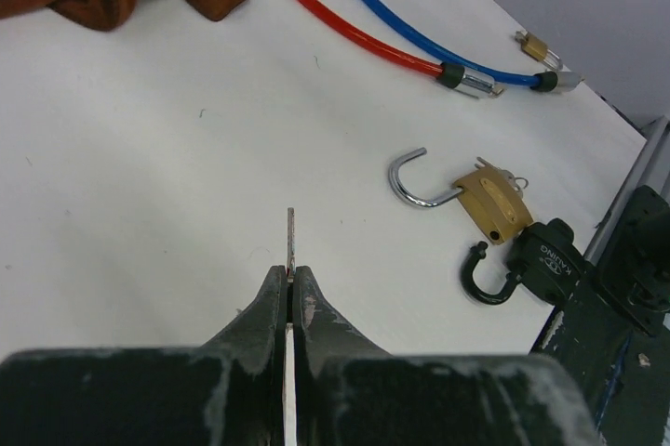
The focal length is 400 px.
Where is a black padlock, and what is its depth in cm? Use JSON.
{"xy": [544, 262], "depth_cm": 32.7}
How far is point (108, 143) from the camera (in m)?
0.275
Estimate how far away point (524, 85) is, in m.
0.494
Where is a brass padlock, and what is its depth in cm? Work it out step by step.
Location: (489, 199)
Edge pixels: (474, 172), (519, 231)
Size in the image = √((519 - 474)² + (231 - 172)²) = 74 px
Real size ≈ 6.5 cm
Depth = focal length × real size / size in the image = 400 × 6.5 / 74 = 35.1 cm
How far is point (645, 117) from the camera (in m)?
0.594
